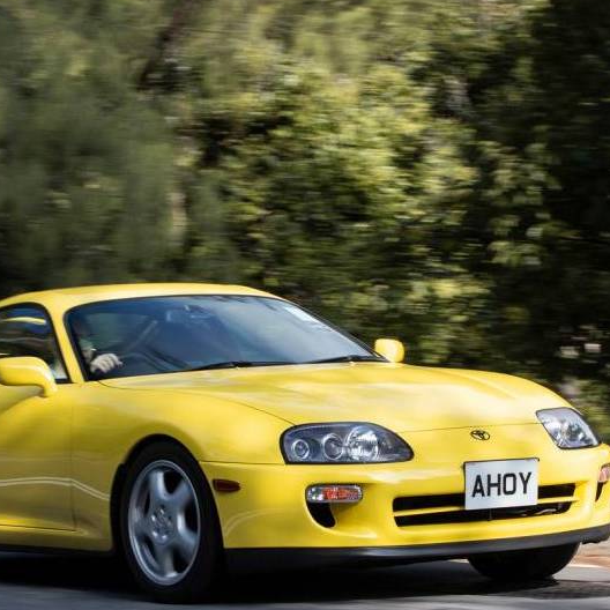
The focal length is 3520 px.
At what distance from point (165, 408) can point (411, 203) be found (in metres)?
16.1

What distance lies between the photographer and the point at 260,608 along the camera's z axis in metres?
13.8

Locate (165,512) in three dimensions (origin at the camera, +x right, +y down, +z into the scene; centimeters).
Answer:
(-56, 84, 1422)

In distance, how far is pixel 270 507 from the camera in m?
13.6

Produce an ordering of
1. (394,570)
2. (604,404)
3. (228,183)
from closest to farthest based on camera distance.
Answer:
(394,570) < (604,404) < (228,183)

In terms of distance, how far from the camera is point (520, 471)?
1414 centimetres

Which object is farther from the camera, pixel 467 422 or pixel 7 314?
pixel 7 314

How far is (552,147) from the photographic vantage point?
27075mm

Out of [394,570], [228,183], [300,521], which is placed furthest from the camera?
[228,183]

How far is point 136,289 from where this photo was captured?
16.7 m

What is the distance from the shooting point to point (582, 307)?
26743 millimetres

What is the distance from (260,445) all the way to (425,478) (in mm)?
658

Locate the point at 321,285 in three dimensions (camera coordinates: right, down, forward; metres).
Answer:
(0.14, -0.16, 29.77)

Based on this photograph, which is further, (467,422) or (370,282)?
(370,282)

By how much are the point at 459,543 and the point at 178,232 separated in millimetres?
15002

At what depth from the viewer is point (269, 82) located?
33619 mm

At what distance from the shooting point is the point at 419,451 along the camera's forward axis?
13.8 meters

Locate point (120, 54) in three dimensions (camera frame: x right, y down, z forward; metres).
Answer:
(-1.54, -2.09, 29.42)

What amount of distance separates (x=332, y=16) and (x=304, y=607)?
70.2 ft

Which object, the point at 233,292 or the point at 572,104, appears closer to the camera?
the point at 233,292

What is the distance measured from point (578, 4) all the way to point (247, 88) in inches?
246

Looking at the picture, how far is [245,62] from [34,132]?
225 inches

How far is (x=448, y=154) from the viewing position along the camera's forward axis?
100ft
